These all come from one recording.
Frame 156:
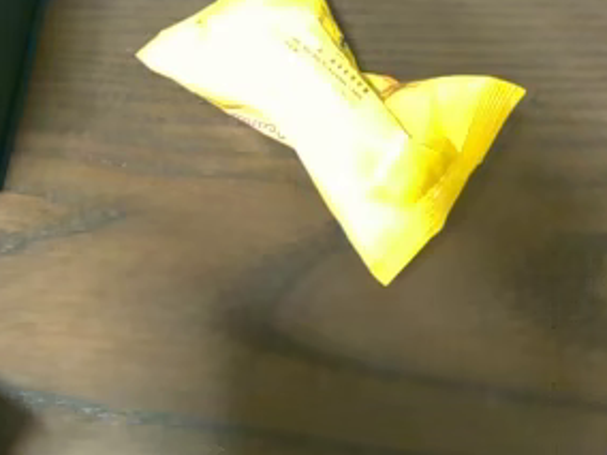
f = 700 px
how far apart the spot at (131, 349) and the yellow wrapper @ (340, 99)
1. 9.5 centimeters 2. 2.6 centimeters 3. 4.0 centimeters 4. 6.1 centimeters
1
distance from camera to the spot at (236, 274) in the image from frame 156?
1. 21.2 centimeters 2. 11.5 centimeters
1
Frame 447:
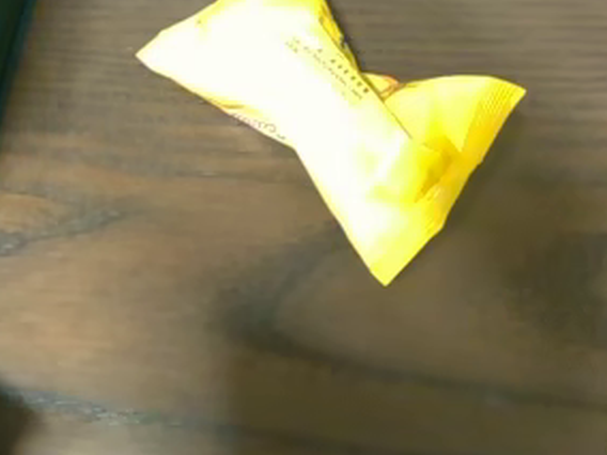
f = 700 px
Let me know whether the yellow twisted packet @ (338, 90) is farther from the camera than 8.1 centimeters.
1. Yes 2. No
1
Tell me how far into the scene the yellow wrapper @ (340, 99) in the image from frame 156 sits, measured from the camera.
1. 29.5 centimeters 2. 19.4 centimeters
2
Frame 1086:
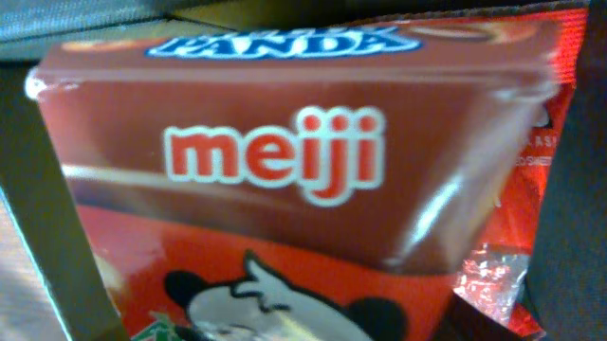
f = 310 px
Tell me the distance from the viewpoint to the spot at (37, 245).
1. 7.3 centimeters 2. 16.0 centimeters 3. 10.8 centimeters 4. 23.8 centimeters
3
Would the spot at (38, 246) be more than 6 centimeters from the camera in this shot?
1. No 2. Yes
2
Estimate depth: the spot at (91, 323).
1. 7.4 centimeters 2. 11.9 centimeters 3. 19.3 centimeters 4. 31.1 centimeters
2
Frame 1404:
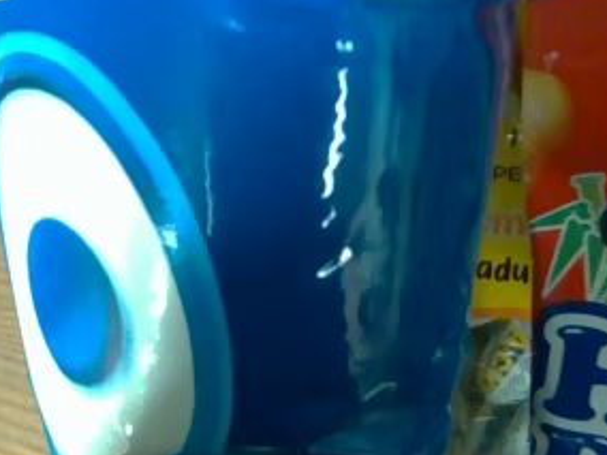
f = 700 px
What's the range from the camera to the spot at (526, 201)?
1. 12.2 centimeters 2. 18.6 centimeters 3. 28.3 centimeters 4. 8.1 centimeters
4
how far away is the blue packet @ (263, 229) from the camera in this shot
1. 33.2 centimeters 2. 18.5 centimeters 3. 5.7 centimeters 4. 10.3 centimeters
3
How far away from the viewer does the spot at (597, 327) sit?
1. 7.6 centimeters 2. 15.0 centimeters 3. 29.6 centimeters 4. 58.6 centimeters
1
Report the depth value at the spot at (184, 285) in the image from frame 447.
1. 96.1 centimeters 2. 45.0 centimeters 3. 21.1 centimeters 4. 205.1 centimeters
3
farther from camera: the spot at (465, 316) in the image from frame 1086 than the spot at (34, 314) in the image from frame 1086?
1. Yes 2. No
2
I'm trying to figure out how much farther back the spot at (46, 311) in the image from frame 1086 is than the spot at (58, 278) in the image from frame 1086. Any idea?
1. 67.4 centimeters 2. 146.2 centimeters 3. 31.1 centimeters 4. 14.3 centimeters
4
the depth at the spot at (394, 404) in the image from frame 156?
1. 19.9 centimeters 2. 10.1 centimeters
1
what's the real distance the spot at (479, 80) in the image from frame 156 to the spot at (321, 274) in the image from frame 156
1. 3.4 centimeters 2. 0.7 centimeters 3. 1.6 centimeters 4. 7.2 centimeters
4
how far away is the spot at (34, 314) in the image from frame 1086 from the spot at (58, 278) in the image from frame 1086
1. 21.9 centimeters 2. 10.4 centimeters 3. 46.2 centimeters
1
